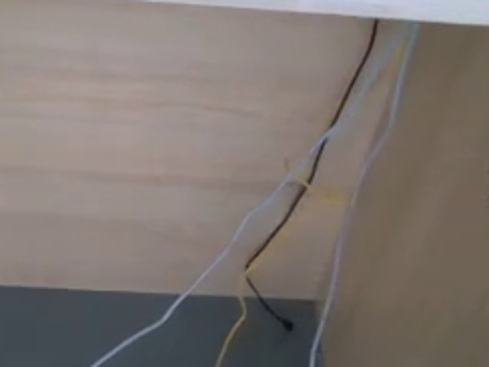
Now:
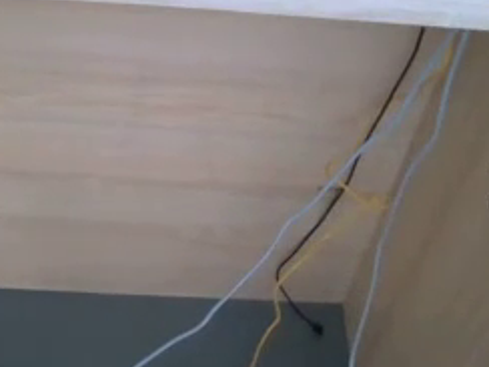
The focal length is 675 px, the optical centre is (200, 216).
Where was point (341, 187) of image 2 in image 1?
[302, 183]
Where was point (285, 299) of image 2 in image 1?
[254, 296]
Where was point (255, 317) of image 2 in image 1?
[223, 313]
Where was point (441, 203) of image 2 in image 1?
[397, 198]
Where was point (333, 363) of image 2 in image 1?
[298, 359]
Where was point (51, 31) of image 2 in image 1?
[7, 26]
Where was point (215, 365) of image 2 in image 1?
[183, 361]
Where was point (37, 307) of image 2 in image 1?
[7, 303]
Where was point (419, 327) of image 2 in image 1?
[377, 322]
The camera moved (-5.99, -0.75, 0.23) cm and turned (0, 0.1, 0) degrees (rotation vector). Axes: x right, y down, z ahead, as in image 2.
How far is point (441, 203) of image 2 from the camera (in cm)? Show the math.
Same point in image 1: (397, 198)
Lens distortion: small
Corrected for the turn = (397, 198) rotated by (0, -0.1, 0) degrees = (396, 198)
Disparity in x = 396 - 441 = -45 px
Pixels from centre = 396 - 200 = 196 px
Depth = (focal length · move right - pixels from centre · move ahead) / disparity = (675 · (-5.99) - 196 · 0.23) / (-45) = (-4043.25 - 45.08) / (-45) = -4088.33 / (-45) = 90.9 cm
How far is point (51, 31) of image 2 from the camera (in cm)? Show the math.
Same point in image 1: (7, 26)
Lens distortion: small
Corrected for the turn = (7, 26) rotated by (0, -0.1, 0) degrees = (6, 26)
Disparity in x = 6 - 51 = -45 px
Pixels from centre = 6 - 200 = -194 px
Depth = (focal length · move right - pixels from centre · move ahead) / disparity = (675 · (-5.99) - (-194) · 0.23) / (-45) = (-4043.25 - (-44.62)) / (-45) = -3998.63 / (-45) = 88.9 cm
